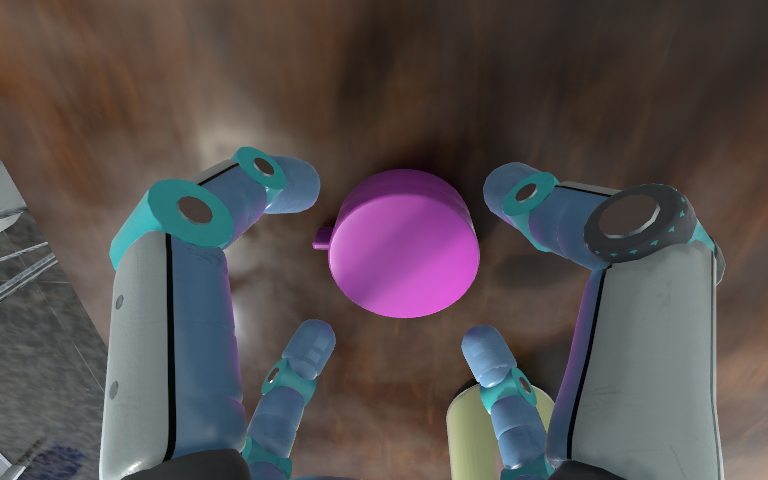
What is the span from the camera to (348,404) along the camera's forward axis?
0.679ft

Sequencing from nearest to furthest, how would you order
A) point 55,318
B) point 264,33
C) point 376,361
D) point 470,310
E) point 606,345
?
point 606,345 < point 264,33 < point 470,310 < point 376,361 < point 55,318

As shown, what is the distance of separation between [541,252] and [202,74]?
136mm

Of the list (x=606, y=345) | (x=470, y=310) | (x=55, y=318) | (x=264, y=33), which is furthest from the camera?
(x=55, y=318)

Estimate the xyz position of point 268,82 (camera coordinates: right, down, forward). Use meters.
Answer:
(-0.037, -0.050, 0.120)

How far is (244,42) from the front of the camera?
11.5 cm

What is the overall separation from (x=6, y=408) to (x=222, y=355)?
2.279 meters

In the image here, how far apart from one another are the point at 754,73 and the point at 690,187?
0.121ft

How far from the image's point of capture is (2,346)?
53.55 inches

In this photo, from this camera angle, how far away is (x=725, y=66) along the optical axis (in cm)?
11.1

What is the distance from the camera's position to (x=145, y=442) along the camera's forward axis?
0.041m

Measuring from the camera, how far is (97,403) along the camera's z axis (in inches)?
59.73

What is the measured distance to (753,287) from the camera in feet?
0.498

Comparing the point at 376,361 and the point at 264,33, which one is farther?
the point at 376,361

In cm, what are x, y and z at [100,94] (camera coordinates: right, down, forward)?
(-9.4, -4.8, 12.5)

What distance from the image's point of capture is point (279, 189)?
3.51 inches

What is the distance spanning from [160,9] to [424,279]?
11.7 cm

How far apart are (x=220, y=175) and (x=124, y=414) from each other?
0.153 feet

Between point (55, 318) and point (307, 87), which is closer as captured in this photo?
point (307, 87)

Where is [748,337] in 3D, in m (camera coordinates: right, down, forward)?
(0.161, 0.043, 0.166)

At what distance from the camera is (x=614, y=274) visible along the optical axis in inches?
2.13

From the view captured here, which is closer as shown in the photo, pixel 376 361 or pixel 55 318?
pixel 376 361

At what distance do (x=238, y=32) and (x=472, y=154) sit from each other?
83 mm
